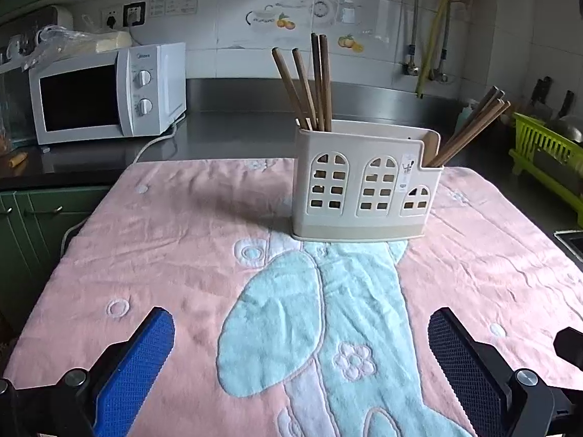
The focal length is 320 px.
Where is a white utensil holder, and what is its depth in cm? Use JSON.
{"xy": [362, 184], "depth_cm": 36.9}
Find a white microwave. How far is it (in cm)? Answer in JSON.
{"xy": [128, 91], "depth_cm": 65.4}
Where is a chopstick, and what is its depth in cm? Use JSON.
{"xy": [277, 54], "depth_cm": 28.1}
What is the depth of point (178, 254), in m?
0.355
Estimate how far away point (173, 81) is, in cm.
78.4
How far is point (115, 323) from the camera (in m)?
0.255
